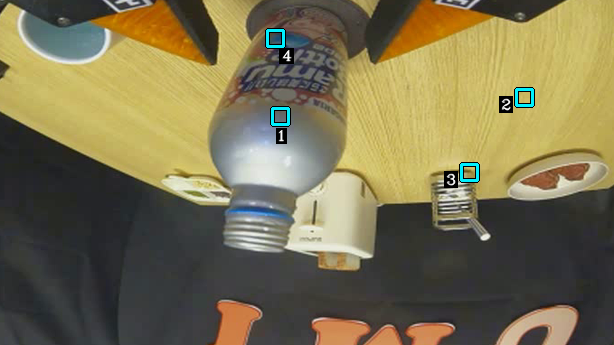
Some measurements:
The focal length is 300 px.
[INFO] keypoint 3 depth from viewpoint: 39 cm
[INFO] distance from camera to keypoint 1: 12 cm
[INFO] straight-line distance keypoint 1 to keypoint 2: 26 cm
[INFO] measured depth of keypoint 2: 23 cm
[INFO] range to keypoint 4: 14 cm
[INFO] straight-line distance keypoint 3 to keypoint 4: 37 cm
